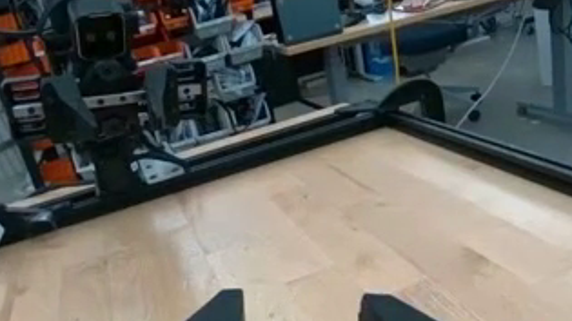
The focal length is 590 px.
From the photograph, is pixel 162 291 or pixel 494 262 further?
pixel 162 291

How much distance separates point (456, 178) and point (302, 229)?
0.164 meters

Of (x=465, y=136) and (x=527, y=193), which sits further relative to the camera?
(x=465, y=136)

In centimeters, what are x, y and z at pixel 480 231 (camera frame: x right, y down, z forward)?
(15.7, 5.8, 48.4)

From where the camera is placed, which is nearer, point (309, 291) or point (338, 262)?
point (309, 291)

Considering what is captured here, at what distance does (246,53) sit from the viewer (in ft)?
7.743

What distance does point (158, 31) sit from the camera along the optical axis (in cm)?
232.8

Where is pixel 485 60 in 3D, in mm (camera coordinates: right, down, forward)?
(1447, -718, 4465)

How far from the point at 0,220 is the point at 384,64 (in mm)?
3677

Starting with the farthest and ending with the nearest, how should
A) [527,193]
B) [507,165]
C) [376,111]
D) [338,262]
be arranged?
[376,111], [507,165], [527,193], [338,262]

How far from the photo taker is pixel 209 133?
2.491 meters

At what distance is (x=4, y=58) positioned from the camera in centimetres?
256.9

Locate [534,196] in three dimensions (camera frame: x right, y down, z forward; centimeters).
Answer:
(21.5, 3.3, 52.4)

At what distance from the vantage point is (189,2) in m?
2.295

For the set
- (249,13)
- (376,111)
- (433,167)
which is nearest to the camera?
(433,167)

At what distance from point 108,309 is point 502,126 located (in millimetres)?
3162

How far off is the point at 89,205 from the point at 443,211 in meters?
0.425

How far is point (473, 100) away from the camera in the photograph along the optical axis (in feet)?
12.151

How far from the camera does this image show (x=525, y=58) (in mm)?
4527

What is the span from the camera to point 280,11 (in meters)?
2.366

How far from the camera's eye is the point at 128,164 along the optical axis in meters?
0.727

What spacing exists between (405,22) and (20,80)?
6.982ft

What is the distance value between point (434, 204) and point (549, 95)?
3.449m
